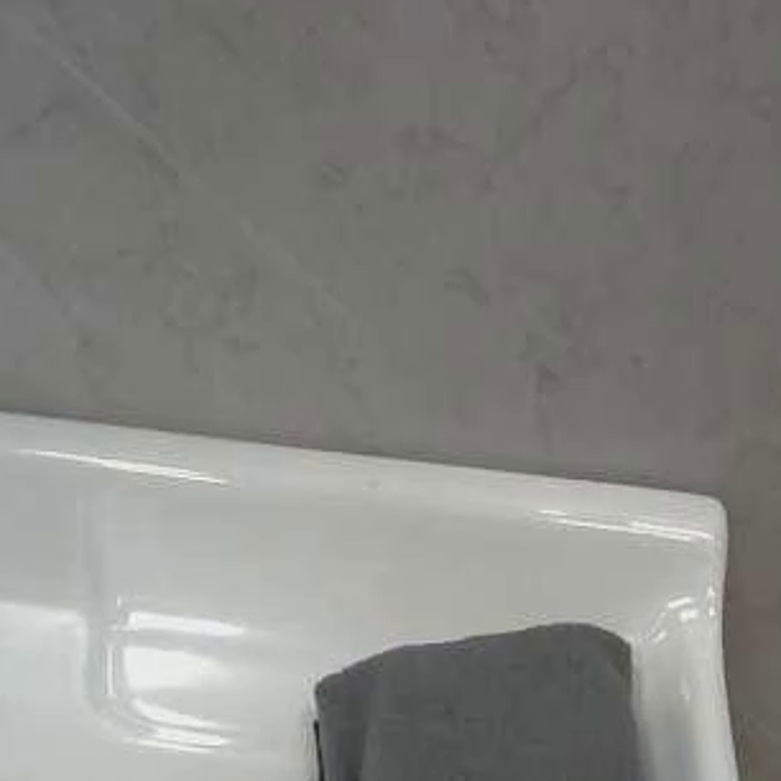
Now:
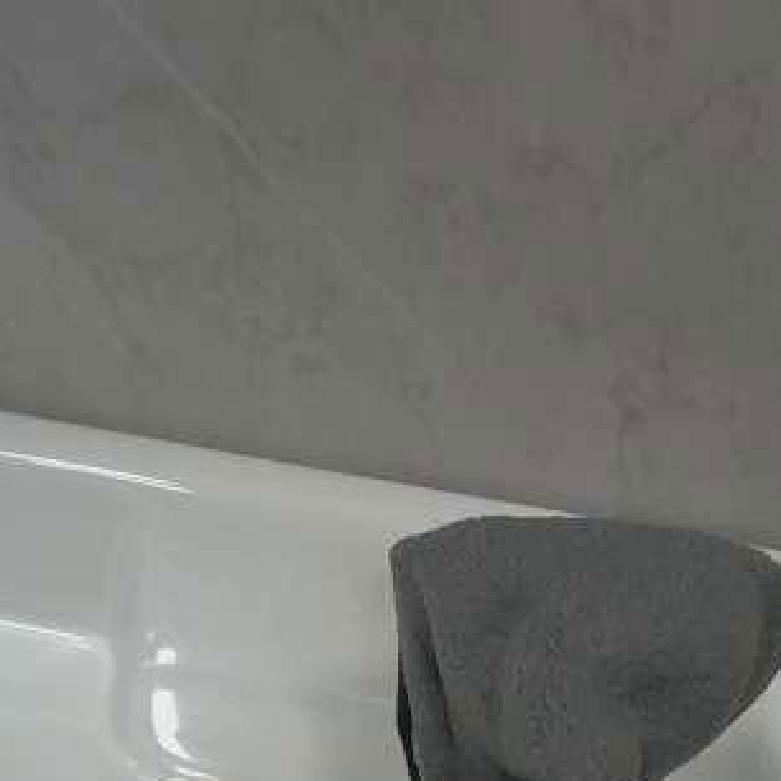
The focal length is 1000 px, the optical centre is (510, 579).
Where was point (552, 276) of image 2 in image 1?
[454, 248]
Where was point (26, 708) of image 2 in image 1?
[10, 679]
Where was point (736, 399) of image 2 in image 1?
[641, 352]
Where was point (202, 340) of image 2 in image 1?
[144, 330]
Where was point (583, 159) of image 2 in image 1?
[468, 137]
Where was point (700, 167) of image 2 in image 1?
[577, 135]
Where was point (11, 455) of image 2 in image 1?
out of view
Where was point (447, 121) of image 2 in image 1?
[340, 111]
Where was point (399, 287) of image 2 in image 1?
[316, 268]
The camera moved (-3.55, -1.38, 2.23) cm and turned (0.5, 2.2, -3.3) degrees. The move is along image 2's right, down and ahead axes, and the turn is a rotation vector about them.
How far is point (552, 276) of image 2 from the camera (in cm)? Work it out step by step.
Same point in image 1: (454, 248)
Lens distortion: small
Without the rotation = (454, 248) rotated by (-0.5, -2.2, 3.3) degrees = (435, 253)
Shift in x = 435 - 552 = -117 px
Pixels from centre = 435 - 510 = -75 px
Depth = (focal length * move right - pixels from centre * move ahead) / shift = (1000 * (-3.55) - (-75) * 2.23) / (-117) = (-3550 - (-167.25)) / (-117) = -3382.75 / (-117) = 28.9 cm
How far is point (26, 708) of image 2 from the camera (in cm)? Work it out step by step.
Same point in image 1: (10, 679)
Lens distortion: small
Without the rotation = (10, 679) rotated by (-0.5, -2.2, 3.3) degrees = (-45, 659)
Shift in x = -45 - 26 = -71 px
Pixels from centre = -45 - 510 = -555 px
Depth = (focal length * move right - pixels from centre * move ahead) / shift = (1000 * (-3.55) - (-555) * 2.23) / (-71) = (-3550 - (-1237.65)) / (-71) = -2312.35 / (-71) = 32.6 cm
